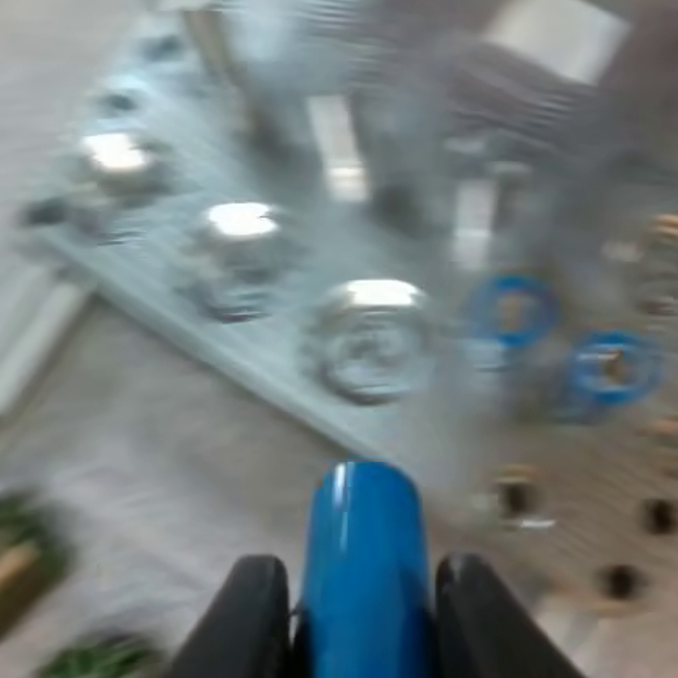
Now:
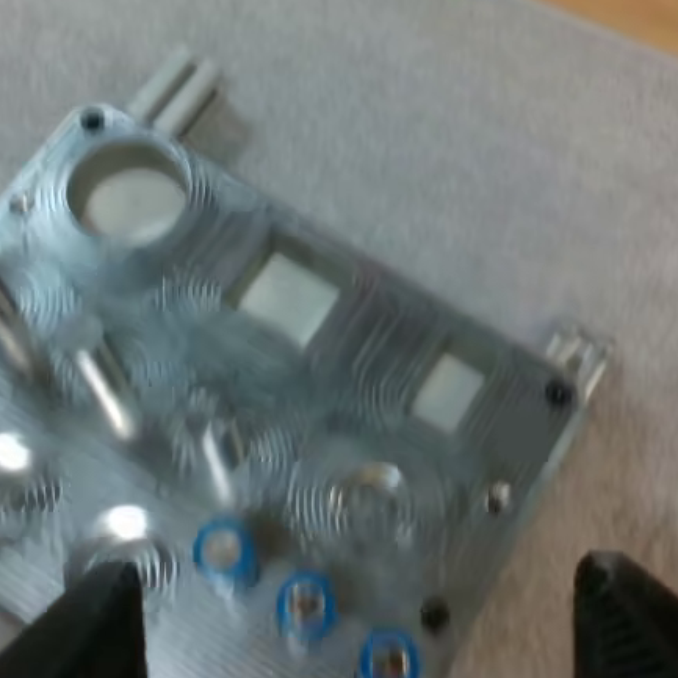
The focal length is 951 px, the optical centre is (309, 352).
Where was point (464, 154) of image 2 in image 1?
out of view
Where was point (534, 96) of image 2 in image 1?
out of view
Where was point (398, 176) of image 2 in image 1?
out of view
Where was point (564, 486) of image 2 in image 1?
out of view
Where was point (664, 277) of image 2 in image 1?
out of view
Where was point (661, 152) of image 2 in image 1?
out of view
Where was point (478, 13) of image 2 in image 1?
out of view
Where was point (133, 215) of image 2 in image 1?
out of view
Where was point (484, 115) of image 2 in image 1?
out of view
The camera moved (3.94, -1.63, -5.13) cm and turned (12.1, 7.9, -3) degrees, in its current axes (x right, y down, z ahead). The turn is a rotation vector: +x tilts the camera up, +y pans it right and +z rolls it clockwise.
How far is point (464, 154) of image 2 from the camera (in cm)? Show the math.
Match in image 1: out of view, so can't triangulate
Depth ≈ 46.3 cm
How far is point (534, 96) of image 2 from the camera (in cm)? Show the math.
Match in image 1: out of view, so can't triangulate
Depth ≈ 47.5 cm
